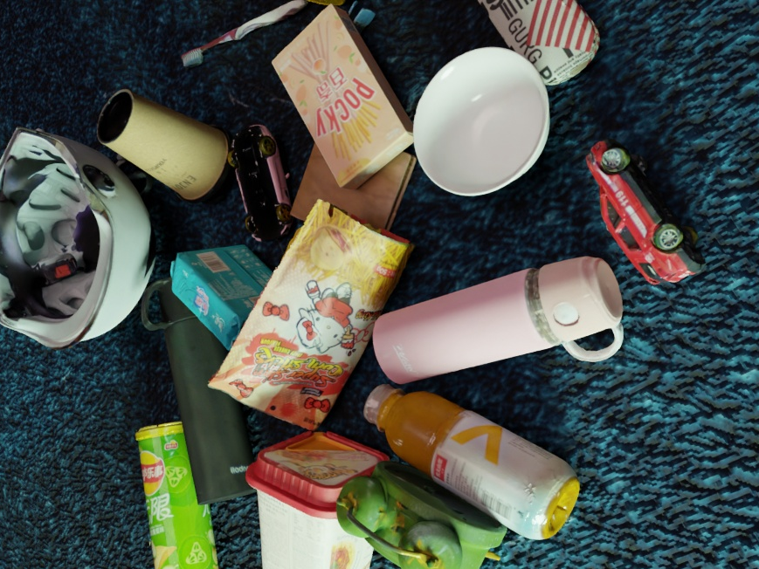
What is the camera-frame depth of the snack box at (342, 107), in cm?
75.8
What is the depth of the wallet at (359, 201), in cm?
78.1
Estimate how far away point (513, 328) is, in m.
0.628
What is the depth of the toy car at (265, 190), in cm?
84.1
